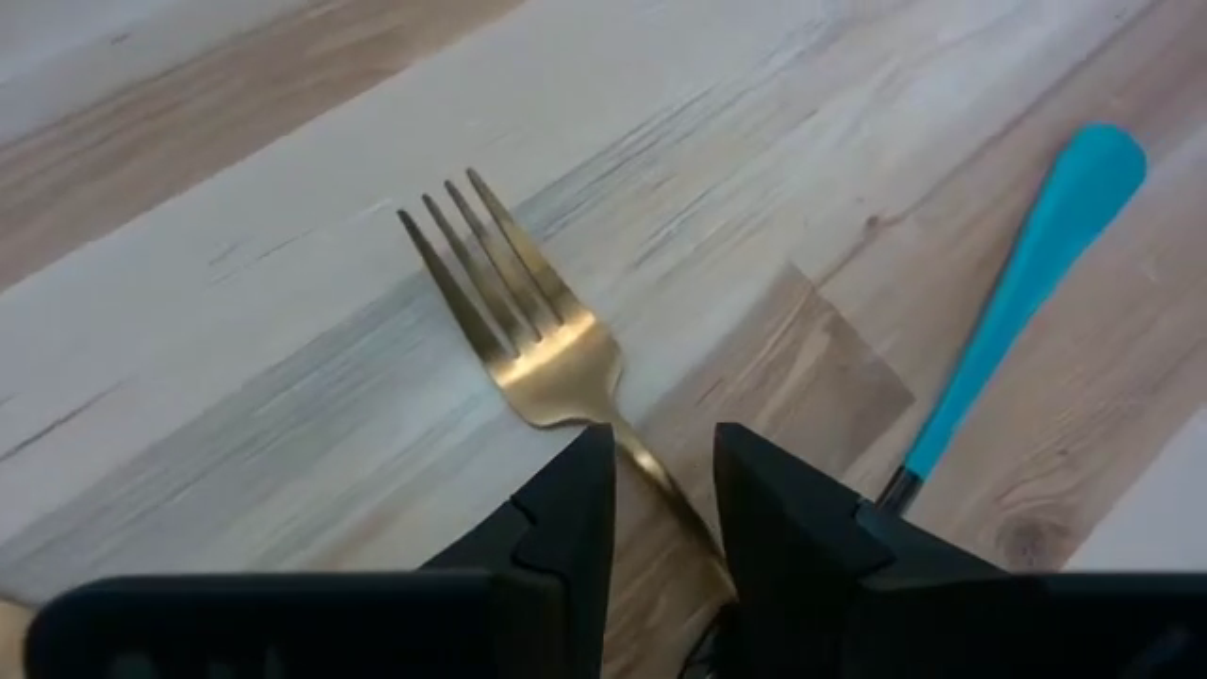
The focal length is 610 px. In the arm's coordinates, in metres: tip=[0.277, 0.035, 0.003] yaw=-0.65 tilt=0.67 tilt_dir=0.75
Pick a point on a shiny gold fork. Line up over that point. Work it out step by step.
Shiny gold fork: at (530, 334)
Going straight down, the gripper lands at: (652, 460)
Offset right in the image ~ -0.025 m
Offset up in the image ~ 0.025 m
Image right, in the arm's axes = (cos(yaw), sin(yaw)) = (cos(-0.65), sin(-0.65)) = (0.796, -0.605)
Image up, in the arm's axes = (-sin(yaw), cos(yaw)) = (0.605, 0.796)
Move = offset right * image right + offset up * image up = -0.025 * (0.796, -0.605) + 0.025 * (0.605, 0.796) = (-0.005, 0.035) m
New position = tip + move = (0.277, 0.035) + (-0.005, 0.035) = (0.272, 0.070) m
Distance to move = sqrt((-0.005)**2 + 0.035**2) = 0.035 m
Lined up already (within 0.02 m)? 0.035 >= 0.02, so no
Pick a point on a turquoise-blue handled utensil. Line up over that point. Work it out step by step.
Turquoise-blue handled utensil: at (1009, 283)
Going straight down, the gripper lands at: (652, 460)
Offset right in the image ~ 0.086 m
Offset up in the image ~ 0.041 m
Image right, in the arm's axes = (cos(yaw), sin(yaw)) = (cos(-0.65), sin(-0.65)) = (0.796, -0.605)
Image up, in the arm's axes = (-sin(yaw), cos(yaw)) = (0.605, 0.796)
Move = offset right * image right + offset up * image up = 0.086 * (0.796, -0.605) + 0.041 * (0.605, 0.796) = (0.093, -0.019) m
New position = tip + move = (0.277, 0.035) + (0.093, -0.019) = (0.370, 0.016) m
Distance to move = sqrt(0.093**2 + (-0.019)**2) = 0.095 m
Lined up already (within 0.02 m)? 0.095 >= 0.02, so no
